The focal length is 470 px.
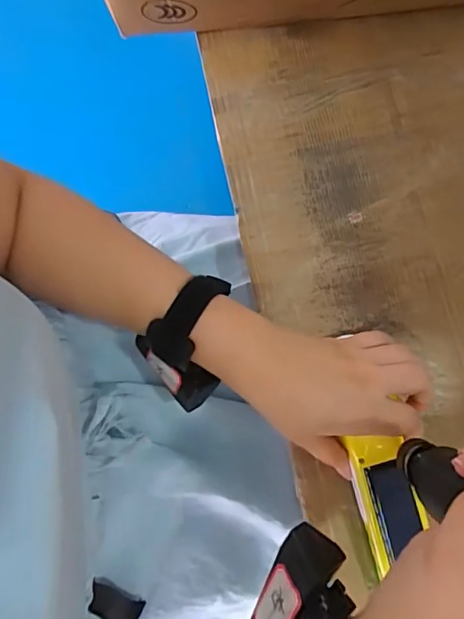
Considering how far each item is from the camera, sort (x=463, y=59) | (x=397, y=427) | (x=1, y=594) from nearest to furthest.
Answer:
1. (x=1, y=594)
2. (x=397, y=427)
3. (x=463, y=59)

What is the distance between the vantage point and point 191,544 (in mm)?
440

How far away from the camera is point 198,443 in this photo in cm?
43.6

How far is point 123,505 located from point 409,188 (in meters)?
0.361

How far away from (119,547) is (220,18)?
1.511ft

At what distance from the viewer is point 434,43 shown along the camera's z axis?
0.389 meters

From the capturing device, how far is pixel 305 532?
0.298 meters

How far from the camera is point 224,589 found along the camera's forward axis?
0.429 m

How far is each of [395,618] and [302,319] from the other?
20.5 cm

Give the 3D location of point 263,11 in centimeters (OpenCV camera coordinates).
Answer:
(2.7, -26.2, 37.3)

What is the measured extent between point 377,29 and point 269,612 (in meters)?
0.458

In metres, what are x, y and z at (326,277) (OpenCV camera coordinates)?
(0.079, -0.028, 0.387)

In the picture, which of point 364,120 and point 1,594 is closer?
point 1,594

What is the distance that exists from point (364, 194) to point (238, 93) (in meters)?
0.146

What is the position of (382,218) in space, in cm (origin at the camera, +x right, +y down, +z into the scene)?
(12.9, -7.9, 38.5)

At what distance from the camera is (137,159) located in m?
1.968

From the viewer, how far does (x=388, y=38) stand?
0.396 meters

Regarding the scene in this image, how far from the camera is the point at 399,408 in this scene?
323 millimetres

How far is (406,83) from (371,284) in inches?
7.52

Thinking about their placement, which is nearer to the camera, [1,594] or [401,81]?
[1,594]

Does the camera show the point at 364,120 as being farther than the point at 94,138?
No

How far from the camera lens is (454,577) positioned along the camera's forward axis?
196 mm

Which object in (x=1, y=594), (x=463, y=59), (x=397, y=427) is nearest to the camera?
(x=1, y=594)
